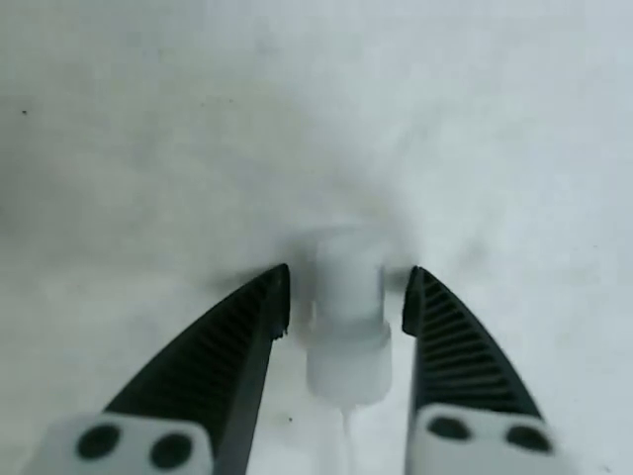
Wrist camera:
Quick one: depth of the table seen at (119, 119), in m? The camera is 0.12 m from the table seen at (119, 119).
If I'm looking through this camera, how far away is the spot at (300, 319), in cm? It's 15 cm away.
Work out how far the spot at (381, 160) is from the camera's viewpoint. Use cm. The depth is 14 cm.
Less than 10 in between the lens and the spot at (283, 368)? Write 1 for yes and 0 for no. 1
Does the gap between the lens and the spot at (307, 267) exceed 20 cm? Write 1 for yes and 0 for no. 0
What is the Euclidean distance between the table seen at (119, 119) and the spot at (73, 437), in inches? Around 3 in.
